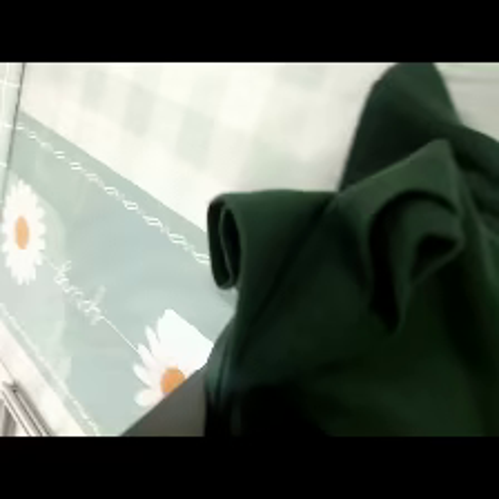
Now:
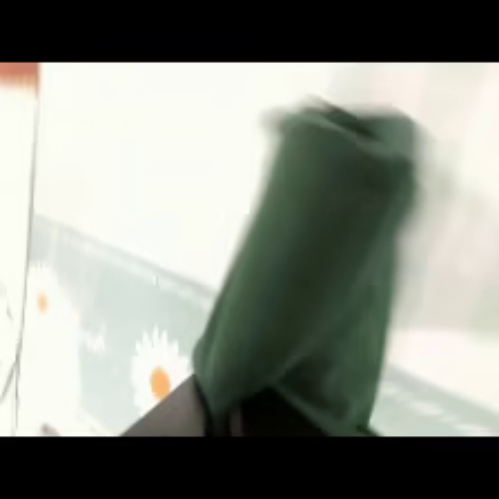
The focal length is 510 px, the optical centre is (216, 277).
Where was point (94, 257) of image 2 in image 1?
[95, 191]
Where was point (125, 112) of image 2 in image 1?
out of view
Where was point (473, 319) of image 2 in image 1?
out of view
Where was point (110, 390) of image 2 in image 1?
[101, 372]
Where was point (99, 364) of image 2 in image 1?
[89, 334]
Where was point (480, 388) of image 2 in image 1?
out of view
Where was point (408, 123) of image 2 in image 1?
out of view
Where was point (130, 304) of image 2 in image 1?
[141, 270]
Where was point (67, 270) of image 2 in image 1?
[57, 199]
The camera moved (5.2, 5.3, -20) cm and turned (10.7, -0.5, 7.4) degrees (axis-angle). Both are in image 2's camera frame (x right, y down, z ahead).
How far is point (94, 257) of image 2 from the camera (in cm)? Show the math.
In image 1: (95, 191)
Lens distortion: small
Corrected for the turn = (95, 191) rotated by (-10.7, 0.5, -7.4) degrees = (97, 303)
Parallax in y = 303 - 257 = 46 px
Pixels from centre = 303 - 277 = 26 px
Depth = (focal length * move down - pixels from centre * move ahead) / parallax = (510 * 5.3 - 26 * (-20)) / 46 = (2703 - (-520)) / 46 = 3223 / 46 = 70.1 cm
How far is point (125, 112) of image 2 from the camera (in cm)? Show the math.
In image 1: out of view, so can't triangulate
Estimated depth ~ 60.8 cm
